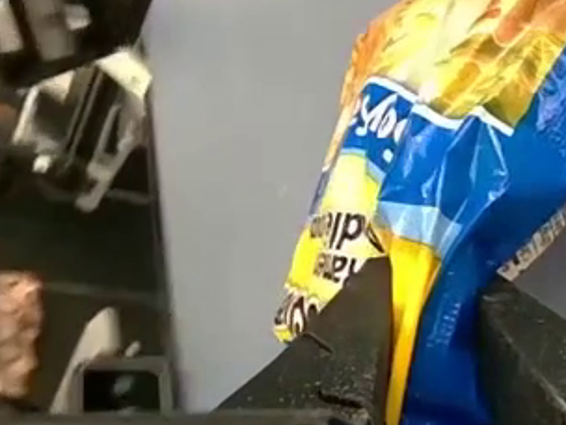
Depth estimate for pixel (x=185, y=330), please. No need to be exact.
In camera coordinates, pixel (x=185, y=330) has a depth of 36cm.

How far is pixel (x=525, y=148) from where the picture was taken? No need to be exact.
Along the camera's viewing axis, pixel (x=525, y=148) is 8cm out.

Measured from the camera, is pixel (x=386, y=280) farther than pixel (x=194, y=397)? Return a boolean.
false

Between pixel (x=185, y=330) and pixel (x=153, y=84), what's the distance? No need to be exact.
The 3D distance between pixel (x=185, y=330) and pixel (x=153, y=84) comes to 26cm.

